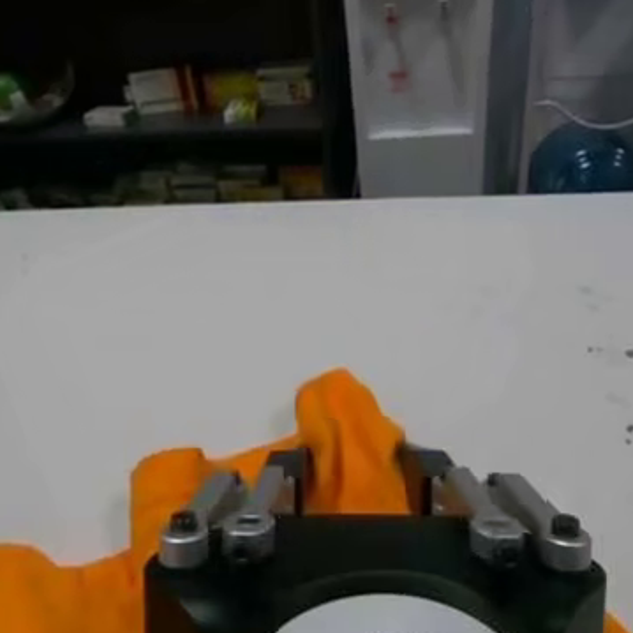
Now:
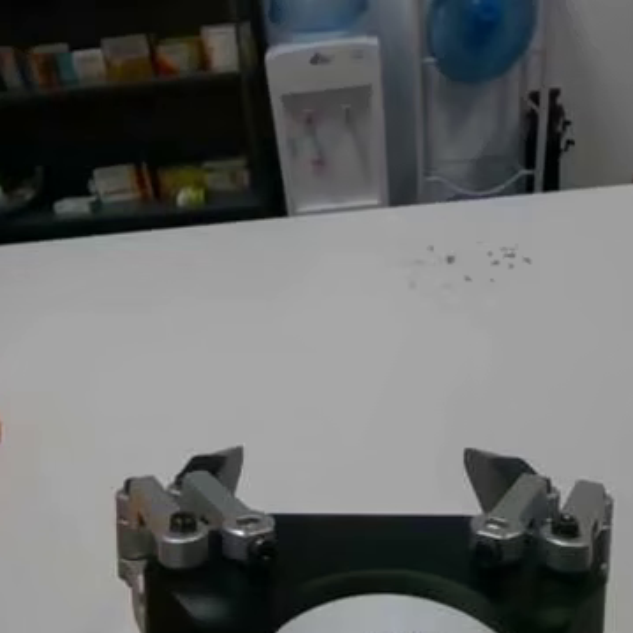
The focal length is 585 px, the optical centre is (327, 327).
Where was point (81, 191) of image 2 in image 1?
[116, 99]
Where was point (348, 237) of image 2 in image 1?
[470, 264]
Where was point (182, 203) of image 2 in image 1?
[229, 120]
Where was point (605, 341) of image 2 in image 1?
out of view
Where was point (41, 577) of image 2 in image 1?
out of view
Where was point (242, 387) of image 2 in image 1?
out of view
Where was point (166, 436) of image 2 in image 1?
out of view
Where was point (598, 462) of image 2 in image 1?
out of view
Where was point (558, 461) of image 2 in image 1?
out of view
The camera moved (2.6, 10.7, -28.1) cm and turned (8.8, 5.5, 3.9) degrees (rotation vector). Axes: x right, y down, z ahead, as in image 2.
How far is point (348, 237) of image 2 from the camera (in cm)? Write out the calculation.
Same point in image 1: (470, 264)
Lens distortion: small
With the camera's turn undone = (470, 264) rotated by (-8.8, -5.5, -3.9) degrees = (410, 347)
Disparity in y = 347 − 237 = 110 px
Pixels from centre = 347 − 327 = 20 px
Depth = (focal length × move down − pixels from centre × move ahead) ÷ disparity = (585 × 10.7 − 20 × (-28.1)) ÷ 110 = (6259.5 − (-562)) ÷ 110 = 6821.5 ÷ 110 = 62.0 cm
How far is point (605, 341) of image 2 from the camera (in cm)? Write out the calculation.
Same point in image 1: out of view, so can't triangulate
Estimated depth ≈ 41.0 cm
